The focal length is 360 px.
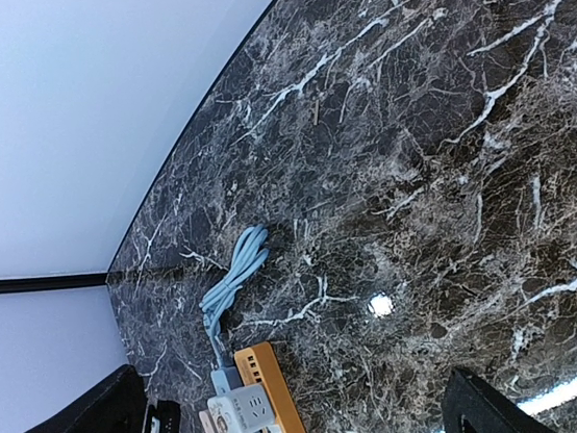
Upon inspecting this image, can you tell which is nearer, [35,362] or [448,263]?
[448,263]

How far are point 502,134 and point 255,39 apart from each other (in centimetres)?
36.6

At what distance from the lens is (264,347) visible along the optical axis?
0.45 m

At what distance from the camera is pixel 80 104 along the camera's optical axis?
1.585ft

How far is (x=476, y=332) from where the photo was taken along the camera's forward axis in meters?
0.28

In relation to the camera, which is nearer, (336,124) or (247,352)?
(336,124)

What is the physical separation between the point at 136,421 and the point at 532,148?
1.023 feet

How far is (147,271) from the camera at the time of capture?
2.361 ft

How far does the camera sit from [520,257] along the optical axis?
25.1 cm

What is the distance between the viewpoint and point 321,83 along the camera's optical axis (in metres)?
0.39

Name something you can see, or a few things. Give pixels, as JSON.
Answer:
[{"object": "coiled blue cable", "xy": [231, 278]}]

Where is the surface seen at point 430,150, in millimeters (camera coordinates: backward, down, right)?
(-307, -61, 131)

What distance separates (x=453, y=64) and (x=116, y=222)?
777mm

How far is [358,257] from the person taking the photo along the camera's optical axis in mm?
363

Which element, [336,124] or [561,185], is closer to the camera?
[561,185]

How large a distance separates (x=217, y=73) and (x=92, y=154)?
27.3cm

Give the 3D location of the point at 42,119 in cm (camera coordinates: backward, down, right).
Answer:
(-46.4, -15.4, -39.5)

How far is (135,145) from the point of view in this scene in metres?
0.61
